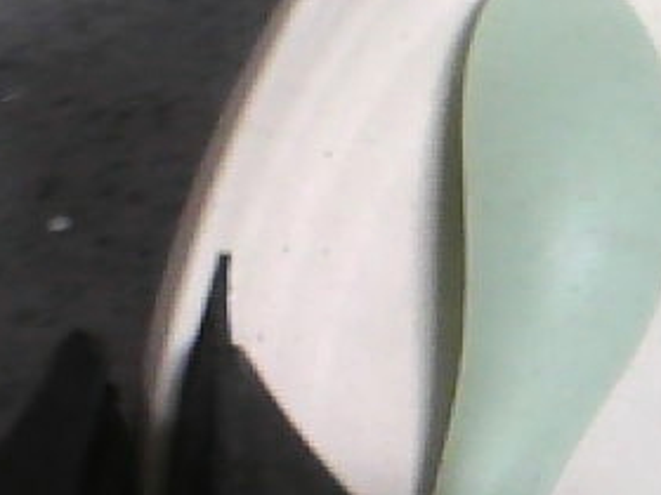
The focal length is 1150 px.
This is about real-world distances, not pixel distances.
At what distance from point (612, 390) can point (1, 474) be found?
0.129 m

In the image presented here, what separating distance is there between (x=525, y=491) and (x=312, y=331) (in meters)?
0.048

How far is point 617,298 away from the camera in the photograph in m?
0.189

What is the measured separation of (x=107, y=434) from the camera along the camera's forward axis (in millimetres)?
105

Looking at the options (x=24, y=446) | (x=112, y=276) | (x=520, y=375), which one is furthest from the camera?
(x=112, y=276)

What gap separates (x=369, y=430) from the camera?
0.167m

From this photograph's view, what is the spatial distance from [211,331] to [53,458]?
0.084 feet

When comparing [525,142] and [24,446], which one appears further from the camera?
[525,142]

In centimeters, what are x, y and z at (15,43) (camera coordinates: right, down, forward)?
(-6.2, -4.0, 22.1)

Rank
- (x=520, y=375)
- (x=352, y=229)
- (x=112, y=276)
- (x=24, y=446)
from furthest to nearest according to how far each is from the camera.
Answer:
(x=112, y=276)
(x=520, y=375)
(x=352, y=229)
(x=24, y=446)

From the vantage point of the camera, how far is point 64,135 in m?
0.224

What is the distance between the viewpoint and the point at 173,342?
11.7 centimetres

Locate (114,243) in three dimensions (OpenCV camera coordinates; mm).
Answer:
(-43, 0, 227)

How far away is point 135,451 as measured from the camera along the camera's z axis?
0.381 ft

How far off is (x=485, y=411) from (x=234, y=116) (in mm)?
74

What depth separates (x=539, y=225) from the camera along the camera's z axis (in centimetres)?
17.9

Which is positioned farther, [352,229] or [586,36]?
[586,36]

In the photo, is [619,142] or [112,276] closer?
[619,142]

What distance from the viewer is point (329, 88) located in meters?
0.150

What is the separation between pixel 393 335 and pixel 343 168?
0.087 feet

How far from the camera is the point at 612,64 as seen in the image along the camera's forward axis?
0.185 metres

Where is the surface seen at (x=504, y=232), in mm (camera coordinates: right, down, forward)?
(25, -2, 177)
